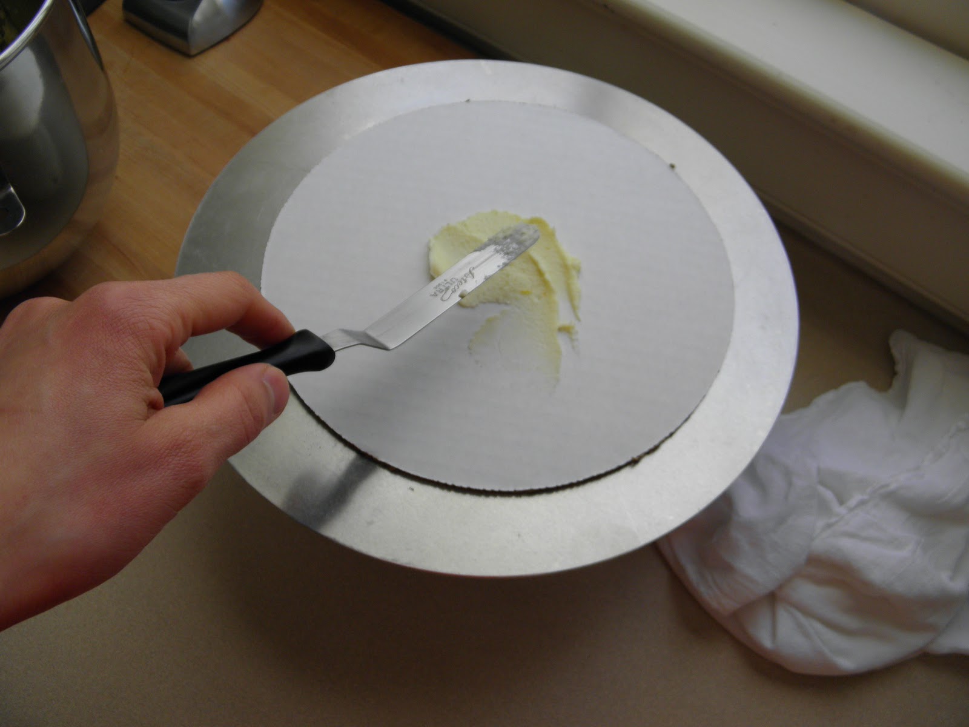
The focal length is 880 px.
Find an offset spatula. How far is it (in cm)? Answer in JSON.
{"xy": [373, 334], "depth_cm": 40.9}
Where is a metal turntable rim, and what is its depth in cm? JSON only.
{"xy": [472, 516], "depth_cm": 39.4}
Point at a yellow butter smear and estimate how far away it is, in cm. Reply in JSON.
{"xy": [518, 293], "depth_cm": 44.4}
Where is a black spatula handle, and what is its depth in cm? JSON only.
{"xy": [274, 356], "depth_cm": 36.3}
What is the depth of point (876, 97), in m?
0.53
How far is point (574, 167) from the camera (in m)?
0.49
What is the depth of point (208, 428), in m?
0.33
